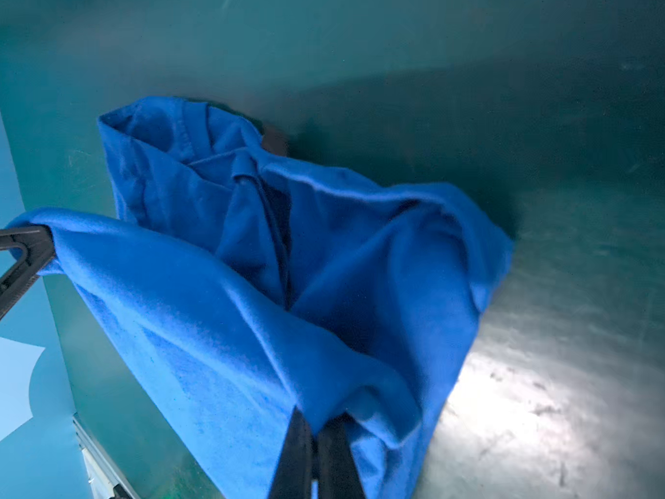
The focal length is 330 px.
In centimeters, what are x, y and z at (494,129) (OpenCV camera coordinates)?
(5.5, -3.9, 11.7)

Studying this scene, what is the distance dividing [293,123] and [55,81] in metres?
0.33

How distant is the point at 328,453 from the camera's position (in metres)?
0.07

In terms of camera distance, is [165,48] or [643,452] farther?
[165,48]

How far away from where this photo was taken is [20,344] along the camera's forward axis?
57.4cm

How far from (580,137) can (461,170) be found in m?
0.04

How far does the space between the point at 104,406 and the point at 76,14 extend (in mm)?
515

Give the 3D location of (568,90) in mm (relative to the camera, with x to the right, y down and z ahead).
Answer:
(71, -45, 104)

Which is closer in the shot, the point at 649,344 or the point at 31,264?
the point at 649,344

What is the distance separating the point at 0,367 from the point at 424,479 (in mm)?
765

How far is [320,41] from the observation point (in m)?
0.14

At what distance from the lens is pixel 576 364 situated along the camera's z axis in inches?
4.84

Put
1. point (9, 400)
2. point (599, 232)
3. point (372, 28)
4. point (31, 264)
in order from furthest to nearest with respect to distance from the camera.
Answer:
point (9, 400) > point (31, 264) > point (372, 28) > point (599, 232)

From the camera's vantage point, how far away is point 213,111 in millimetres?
183

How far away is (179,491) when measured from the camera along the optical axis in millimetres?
388

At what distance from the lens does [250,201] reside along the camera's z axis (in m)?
0.15

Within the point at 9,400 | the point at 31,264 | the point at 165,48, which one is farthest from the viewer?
the point at 9,400

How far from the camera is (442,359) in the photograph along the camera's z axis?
0.12 m

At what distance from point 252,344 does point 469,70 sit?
0.12 m

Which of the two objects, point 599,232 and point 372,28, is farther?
point 372,28

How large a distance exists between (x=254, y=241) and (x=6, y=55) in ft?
1.68

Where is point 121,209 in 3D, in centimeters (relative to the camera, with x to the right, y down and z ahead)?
(-14.8, -2.6, 21.6)

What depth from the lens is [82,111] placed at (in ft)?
0.97
